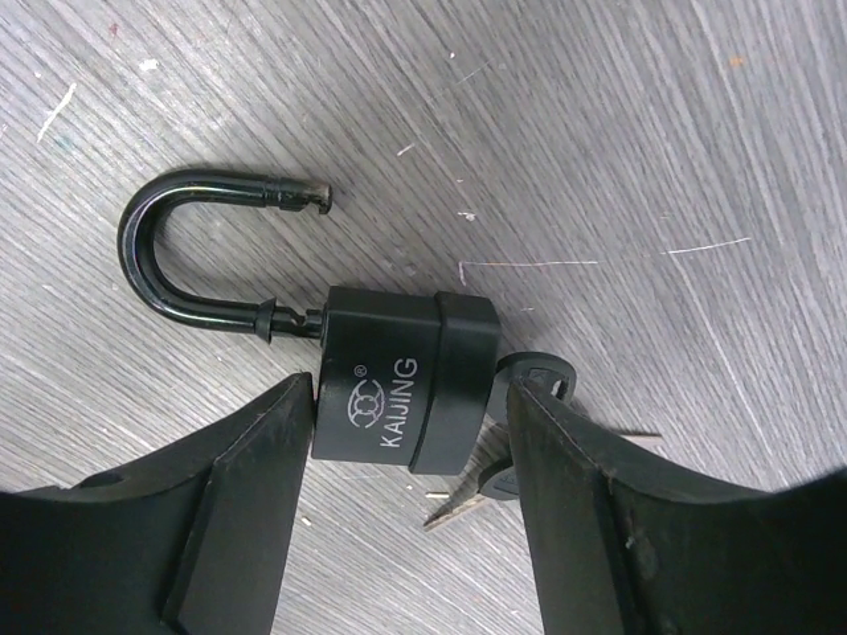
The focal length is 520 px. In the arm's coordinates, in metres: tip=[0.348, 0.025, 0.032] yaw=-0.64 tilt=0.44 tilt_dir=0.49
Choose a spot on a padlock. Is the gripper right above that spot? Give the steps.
Padlock: pixel (410, 360)
Going straight down, the gripper lands at: (408, 385)
Error right in the picture ≈ 0.000 m
Error up in the picture ≈ 0.011 m
Picture right, in the arm's axes = (cos(yaw), sin(yaw)) = (cos(-0.64), sin(-0.64)) = (0.802, -0.597)
Picture up, in the arm's axes = (-sin(yaw), cos(yaw)) = (0.597, 0.802)
Move = error right × picture right + error up × picture up = 0.000 × (0.802, -0.597) + 0.011 × (0.597, 0.802) = (0.007, 0.009) m
Goal = tip + move = (0.348, 0.025) + (0.007, 0.009) = (0.355, 0.034) m
Distance to move = √(0.007² + 0.009²) = 0.011 m
Lined up (within 0.02 m)? 0.011 < 0.02, so yes
